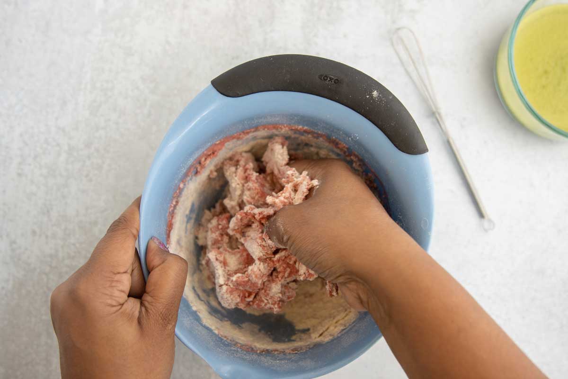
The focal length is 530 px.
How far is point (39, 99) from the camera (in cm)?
52.7
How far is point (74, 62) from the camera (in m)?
0.526
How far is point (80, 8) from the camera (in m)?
0.528
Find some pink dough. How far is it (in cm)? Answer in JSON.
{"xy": [247, 236], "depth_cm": 46.0}
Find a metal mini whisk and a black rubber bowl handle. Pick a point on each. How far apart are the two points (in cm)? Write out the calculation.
Metal mini whisk: at (432, 104), depth ≈ 52.3 cm
Black rubber bowl handle: at (327, 88), depth ≈ 39.5 cm
Offset in the image plane ≈ 11.5 cm
Depth offset = 52.3 - 39.5 = 12.8 cm
Distance = √(offset in the image plane² + depth offset²) = √(11.5² + 12.8²) = 17.2 cm
